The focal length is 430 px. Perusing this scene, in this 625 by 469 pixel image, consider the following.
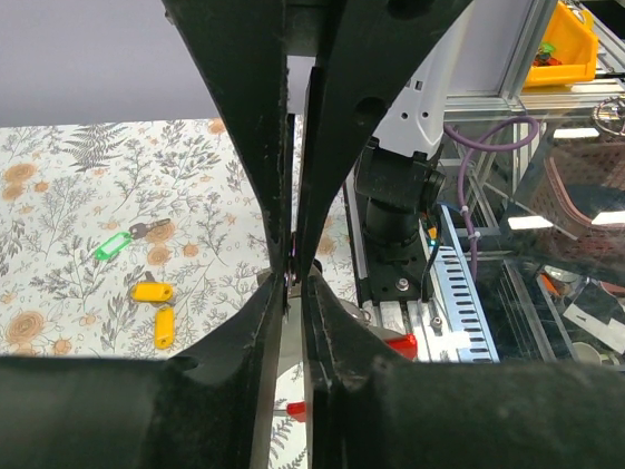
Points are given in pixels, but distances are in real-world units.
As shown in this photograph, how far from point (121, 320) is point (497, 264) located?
43.6cm

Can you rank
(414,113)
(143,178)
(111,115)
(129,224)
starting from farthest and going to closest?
(111,115) > (143,178) > (129,224) > (414,113)

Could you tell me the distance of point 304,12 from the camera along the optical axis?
84mm

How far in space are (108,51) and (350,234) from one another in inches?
19.03

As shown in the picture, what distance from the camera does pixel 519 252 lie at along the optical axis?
532 millimetres

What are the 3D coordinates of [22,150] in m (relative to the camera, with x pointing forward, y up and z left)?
(0.661, 0.132, 0.456)

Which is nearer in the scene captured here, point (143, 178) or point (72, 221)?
point (72, 221)

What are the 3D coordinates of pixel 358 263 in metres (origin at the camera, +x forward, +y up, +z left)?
(0.519, -0.034, -0.054)

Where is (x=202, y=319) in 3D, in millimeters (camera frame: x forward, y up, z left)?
(471, -92, 121)

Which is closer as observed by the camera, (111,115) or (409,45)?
(409,45)

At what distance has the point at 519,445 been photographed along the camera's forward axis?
30 millimetres

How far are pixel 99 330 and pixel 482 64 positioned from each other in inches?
27.24

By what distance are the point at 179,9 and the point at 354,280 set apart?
45.1cm

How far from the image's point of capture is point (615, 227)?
1.831ft

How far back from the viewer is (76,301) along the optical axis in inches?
19.04

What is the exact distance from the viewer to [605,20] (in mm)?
1109

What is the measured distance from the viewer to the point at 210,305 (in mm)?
481

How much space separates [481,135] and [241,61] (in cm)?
70.4

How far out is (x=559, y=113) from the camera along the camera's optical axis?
72.3 cm

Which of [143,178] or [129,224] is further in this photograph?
[143,178]

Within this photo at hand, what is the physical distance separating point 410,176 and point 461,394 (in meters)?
0.40

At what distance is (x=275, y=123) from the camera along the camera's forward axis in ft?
0.33

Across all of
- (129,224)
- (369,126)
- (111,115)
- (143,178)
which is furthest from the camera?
(111,115)
